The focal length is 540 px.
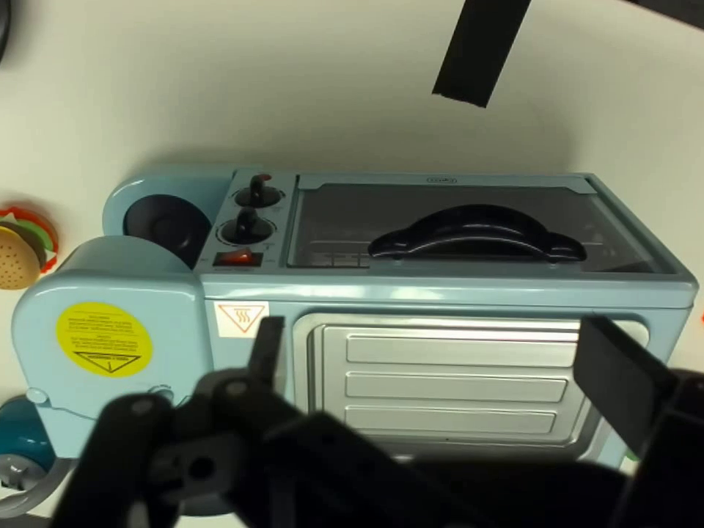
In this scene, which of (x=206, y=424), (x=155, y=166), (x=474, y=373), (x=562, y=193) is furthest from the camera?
(x=155, y=166)

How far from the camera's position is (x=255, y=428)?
101 millimetres

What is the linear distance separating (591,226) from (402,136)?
0.613 feet

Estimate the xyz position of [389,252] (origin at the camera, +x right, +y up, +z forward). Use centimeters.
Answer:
(2.3, 0.7, 34.2)

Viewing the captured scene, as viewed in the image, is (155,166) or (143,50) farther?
(155,166)

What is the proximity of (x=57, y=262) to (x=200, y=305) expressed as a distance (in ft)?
1.086

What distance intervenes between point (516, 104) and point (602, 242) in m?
0.169

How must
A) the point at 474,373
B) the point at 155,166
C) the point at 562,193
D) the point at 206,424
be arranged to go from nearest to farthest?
the point at 206,424 → the point at 474,373 → the point at 562,193 → the point at 155,166

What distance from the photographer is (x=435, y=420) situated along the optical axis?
15.37 inches

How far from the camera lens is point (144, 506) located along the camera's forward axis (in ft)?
0.285

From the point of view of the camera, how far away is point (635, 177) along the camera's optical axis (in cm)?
52.0

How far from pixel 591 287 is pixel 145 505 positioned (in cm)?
29.3

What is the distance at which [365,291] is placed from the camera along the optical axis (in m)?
0.325

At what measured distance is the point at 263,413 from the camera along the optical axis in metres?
0.106

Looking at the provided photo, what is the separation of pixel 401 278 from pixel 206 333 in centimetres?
13.1

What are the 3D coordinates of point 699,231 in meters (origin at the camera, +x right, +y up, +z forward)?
(0.343, 0.032, 0.552)

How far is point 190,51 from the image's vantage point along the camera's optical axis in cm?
45.4

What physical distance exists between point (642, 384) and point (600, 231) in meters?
0.279

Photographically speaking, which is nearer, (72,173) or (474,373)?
(474,373)

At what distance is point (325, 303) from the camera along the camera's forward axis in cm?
33.1

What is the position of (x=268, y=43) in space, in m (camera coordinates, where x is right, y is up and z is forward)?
(-0.070, 0.186, 0.451)

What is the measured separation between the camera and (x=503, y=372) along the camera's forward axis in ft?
1.187

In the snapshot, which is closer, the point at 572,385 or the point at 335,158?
the point at 572,385
